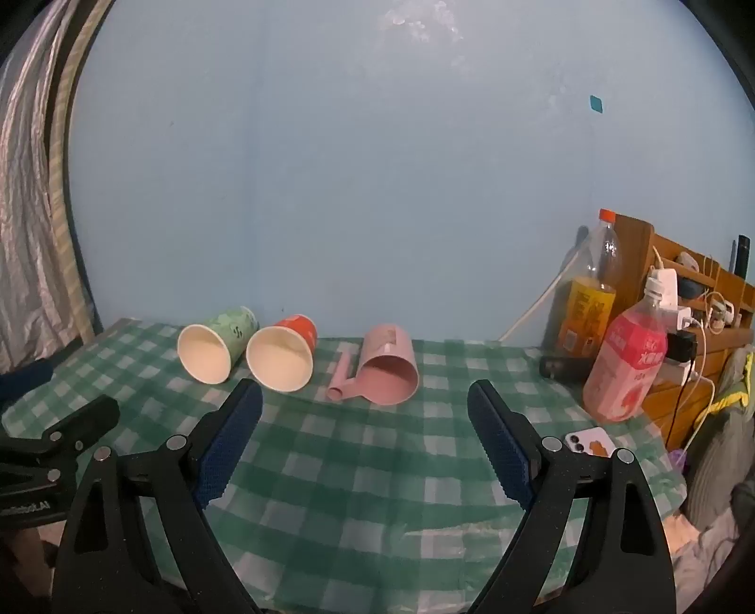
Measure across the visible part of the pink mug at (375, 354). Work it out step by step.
Actual size ~ 10.1 cm
Edge pixels: (371, 402), (379, 326)
Size in the image = sqrt((379 - 371)**2 + (402 - 326)**2) = 76 px
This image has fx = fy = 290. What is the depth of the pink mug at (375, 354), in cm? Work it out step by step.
Distance = focal length * actual size / size in the image = 290 * 10.1 / 76 = 38.5 cm
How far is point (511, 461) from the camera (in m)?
0.07
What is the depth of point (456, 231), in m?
0.42
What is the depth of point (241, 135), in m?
0.37
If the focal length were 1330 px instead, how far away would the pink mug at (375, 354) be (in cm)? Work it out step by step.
Distance = focal length * actual size / size in the image = 1330 * 10.1 / 76 = 176.8 cm
